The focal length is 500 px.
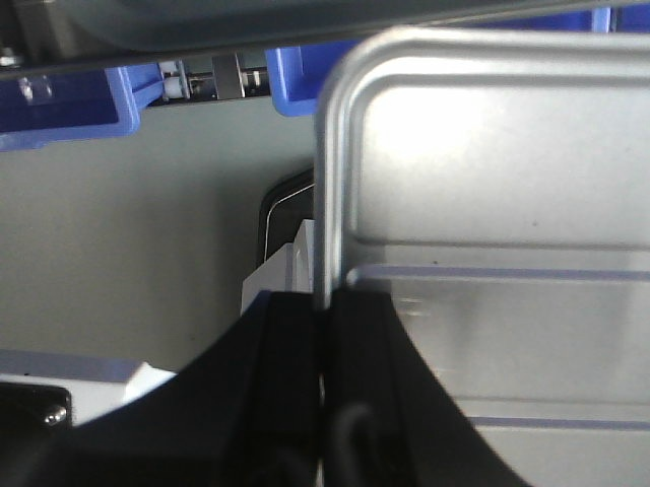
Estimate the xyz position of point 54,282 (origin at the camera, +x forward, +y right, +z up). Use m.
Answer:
(1.134, -0.581, -0.137)

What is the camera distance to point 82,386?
13.57 inches

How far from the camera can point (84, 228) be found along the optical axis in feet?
3.514

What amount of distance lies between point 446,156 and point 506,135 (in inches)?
0.55

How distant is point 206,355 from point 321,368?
0.072 feet

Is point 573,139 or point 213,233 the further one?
point 213,233

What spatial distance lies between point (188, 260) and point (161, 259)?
0.058 m

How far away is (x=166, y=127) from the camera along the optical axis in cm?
94.0

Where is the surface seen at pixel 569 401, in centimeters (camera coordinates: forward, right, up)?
(14.2, 7.2, -5.1)

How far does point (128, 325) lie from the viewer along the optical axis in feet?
3.892

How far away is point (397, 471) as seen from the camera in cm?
6.2

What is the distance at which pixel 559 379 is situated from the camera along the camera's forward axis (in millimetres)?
139

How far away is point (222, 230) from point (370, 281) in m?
0.945

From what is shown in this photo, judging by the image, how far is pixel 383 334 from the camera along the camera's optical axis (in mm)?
98

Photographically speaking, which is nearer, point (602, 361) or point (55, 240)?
point (602, 361)

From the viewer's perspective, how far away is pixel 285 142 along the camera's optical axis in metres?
0.954

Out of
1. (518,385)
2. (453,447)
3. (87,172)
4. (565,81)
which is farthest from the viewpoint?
(87,172)

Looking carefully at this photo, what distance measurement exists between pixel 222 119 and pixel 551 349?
86.0cm

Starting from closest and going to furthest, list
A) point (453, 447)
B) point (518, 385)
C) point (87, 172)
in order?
point (453, 447), point (518, 385), point (87, 172)

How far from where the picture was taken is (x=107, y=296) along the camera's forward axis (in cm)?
115.1

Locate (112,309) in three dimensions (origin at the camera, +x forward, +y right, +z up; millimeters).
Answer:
(1167, -465, -205)

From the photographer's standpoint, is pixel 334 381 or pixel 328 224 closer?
pixel 334 381

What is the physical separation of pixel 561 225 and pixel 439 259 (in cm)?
3.0
